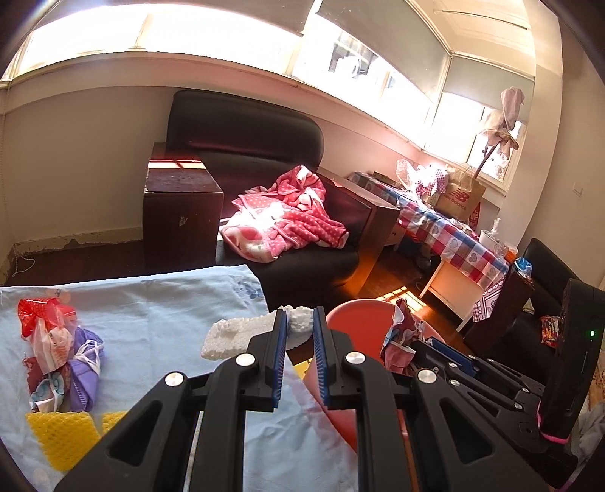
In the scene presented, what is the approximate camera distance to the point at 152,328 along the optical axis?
23.3cm

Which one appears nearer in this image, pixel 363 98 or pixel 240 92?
pixel 240 92

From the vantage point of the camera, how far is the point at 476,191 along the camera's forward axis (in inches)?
51.27

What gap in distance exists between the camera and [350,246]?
88.7cm

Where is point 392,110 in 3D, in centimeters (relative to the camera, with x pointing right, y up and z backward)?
(76.6, 122.3, -155.6)

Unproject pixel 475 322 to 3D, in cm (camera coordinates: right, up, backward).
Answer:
(102.3, -38.3, -104.5)

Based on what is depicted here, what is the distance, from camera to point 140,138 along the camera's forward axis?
78.3cm

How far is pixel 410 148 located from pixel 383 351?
2191mm

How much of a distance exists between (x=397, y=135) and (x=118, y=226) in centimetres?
208.5

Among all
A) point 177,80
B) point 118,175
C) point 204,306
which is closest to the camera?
point 204,306

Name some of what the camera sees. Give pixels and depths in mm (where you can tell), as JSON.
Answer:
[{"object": "blue-clothed table", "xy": [159, 314], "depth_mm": 253}, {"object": "white foam net", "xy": [242, 333]}]

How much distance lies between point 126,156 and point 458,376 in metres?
1.269

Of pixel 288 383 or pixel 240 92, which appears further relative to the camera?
pixel 240 92

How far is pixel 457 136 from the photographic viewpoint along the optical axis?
5.335ft

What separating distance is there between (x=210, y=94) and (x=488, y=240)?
1.719m

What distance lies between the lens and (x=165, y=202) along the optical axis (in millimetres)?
417

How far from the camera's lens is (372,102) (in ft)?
4.763

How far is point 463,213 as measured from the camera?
1.392 meters
